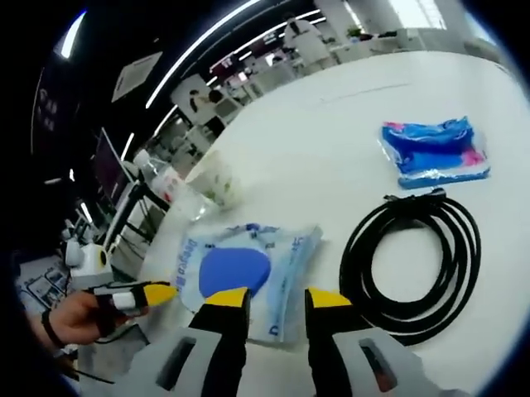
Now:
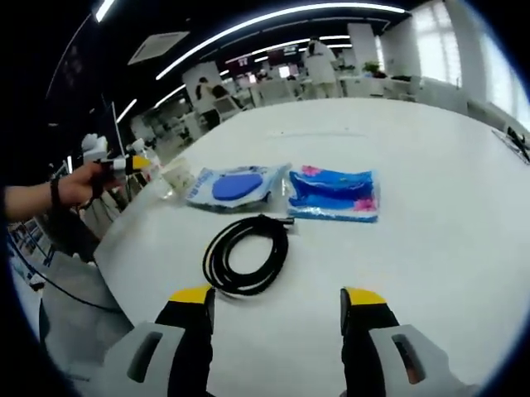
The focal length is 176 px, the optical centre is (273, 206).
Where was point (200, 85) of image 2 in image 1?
[193, 97]
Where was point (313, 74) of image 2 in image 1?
[305, 53]
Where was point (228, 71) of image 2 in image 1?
[215, 78]
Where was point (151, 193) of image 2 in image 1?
[179, 216]
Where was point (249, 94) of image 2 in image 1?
[245, 92]
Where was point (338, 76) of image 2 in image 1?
[328, 49]
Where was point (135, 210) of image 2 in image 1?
[165, 241]
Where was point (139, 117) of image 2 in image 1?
[142, 148]
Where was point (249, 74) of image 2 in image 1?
[237, 74]
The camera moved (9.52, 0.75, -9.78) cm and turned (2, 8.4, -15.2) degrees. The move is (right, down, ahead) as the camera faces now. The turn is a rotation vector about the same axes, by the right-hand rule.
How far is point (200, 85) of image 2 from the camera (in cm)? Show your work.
Match in image 1: (193, 97)
Lens distortion: too large to triangulate
Depth by eye ≈ 249.4 cm
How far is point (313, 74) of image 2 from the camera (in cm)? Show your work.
Match in image 1: (305, 53)
Lens distortion: too large to triangulate
Depth by eye ≈ 204.1 cm
